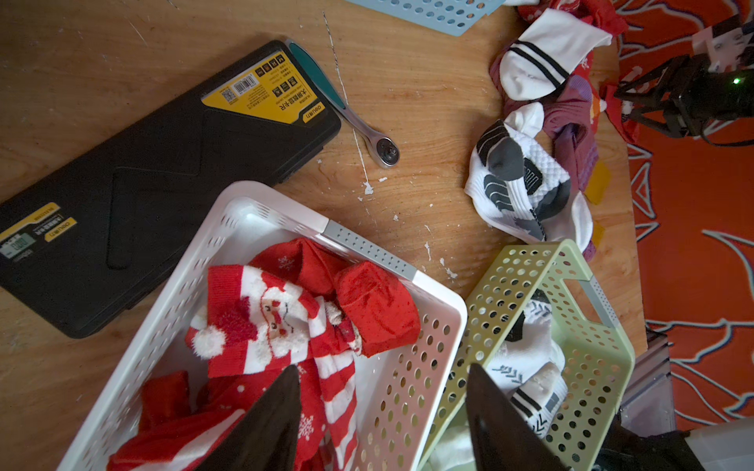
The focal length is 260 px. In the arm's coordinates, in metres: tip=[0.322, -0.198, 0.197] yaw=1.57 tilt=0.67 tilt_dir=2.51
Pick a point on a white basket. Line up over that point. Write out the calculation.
White basket: at (394, 403)
Where the gripper would land: (316, 307)
Error right in the image ≈ 0.078 m
Error up in the image ≈ -0.095 m
Image right, in the arm's axes = (cos(yaw), sin(yaw)) = (cos(1.57), sin(1.57)) = (0.001, 1.000)
Image up, in the arm's axes = (-sin(yaw), cos(yaw)) = (-1.000, 0.001)
Move = error right * image right + error up * image up = 0.078 * (0.001, 1.000) + (-0.095) * (-1.000, 0.001) = (0.095, 0.078) m
Goal = tip + move = (0.322, -0.198) + (0.095, 0.078) = (0.417, -0.120) m
Length of the move = sqrt(0.095^2 + 0.078^2) = 0.123 m
Lined up before moving (within 0.02 m)? 0.123 >= 0.02, so no
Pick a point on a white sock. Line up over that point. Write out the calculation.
White sock: at (538, 64)
Where the gripper would land: (316, 307)
Error right in the image ≈ 0.273 m
Error up in the image ≈ 0.254 m
Image right, in the arm's axes = (cos(yaw), sin(yaw)) = (cos(1.57), sin(1.57)) = (0.001, 1.000)
Image up, in the arm's axes = (-sin(yaw), cos(yaw)) = (-1.000, 0.001)
Move = error right * image right + error up * image up = 0.273 * (0.001, 1.000) + 0.254 * (-1.000, 0.001) = (-0.254, 0.273) m
Goal = tip + move = (0.322, -0.198) + (-0.254, 0.273) = (0.068, 0.075) m
Length of the move = sqrt((-0.254)^2 + 0.273^2) = 0.373 m
Lined up before moving (within 0.02 m)? 0.373 >= 0.02, so no
